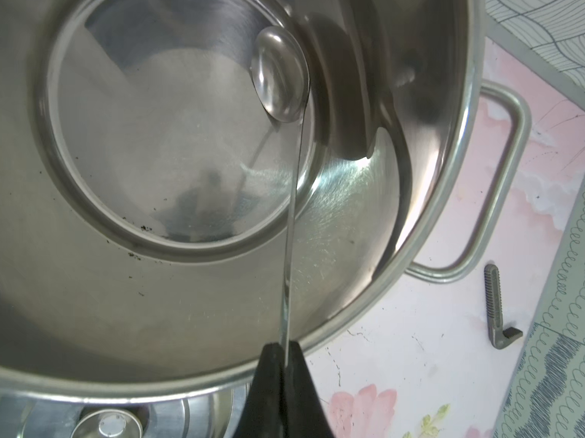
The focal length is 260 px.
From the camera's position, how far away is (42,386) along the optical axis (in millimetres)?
83

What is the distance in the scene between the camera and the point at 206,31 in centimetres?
22.9

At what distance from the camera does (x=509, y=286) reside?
0.404 metres

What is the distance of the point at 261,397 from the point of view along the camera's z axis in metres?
0.069

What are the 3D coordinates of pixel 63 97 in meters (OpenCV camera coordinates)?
(-0.192, -0.095, 0.200)

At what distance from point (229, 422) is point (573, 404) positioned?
0.520 meters

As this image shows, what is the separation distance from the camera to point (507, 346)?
0.419m

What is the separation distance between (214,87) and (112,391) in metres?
0.232

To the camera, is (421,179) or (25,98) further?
(25,98)

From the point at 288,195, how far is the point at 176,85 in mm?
145

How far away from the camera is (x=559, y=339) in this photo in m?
0.459

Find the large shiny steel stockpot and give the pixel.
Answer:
(35, 304)

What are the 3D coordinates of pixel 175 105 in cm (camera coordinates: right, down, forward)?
(-11.1, -10.0, 23.2)

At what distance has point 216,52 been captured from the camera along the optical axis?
0.235 m

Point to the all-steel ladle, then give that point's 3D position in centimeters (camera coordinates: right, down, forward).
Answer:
(279, 76), at (-1.2, -11.3, 21.2)

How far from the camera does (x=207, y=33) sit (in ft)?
0.754

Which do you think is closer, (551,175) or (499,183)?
(499,183)

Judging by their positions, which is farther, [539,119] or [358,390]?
[539,119]

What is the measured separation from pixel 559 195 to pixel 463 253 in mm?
429
